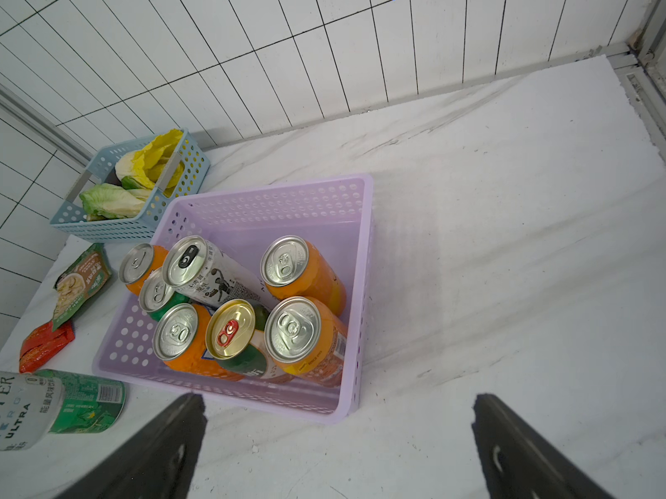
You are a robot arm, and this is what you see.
Prompt: How broad is the orange can at pixel (306, 333)?
Response: ~74 millimetres

Prompt: Can you measure the basket at pixel (137, 227) to the snack packet at pixel (87, 274)?
Response: ~175 millimetres

